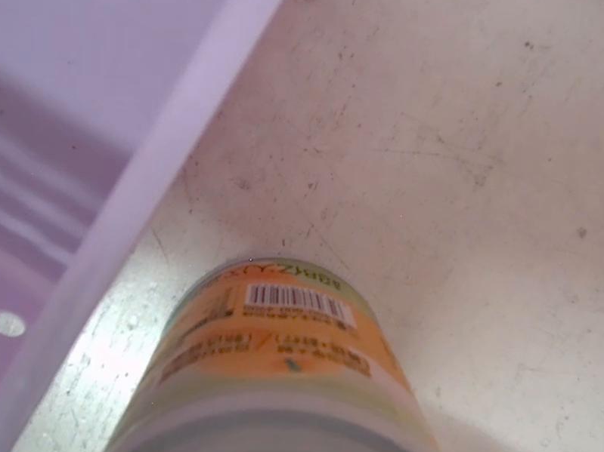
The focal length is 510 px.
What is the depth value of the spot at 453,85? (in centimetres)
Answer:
15.1 centimetres
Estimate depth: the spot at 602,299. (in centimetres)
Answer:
16.6 centimetres
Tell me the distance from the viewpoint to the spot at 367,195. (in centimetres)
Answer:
15.6 centimetres
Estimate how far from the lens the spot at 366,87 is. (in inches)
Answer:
5.9 inches
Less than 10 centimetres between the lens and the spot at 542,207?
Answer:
Nope
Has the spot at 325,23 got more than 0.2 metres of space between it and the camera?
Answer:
Nope
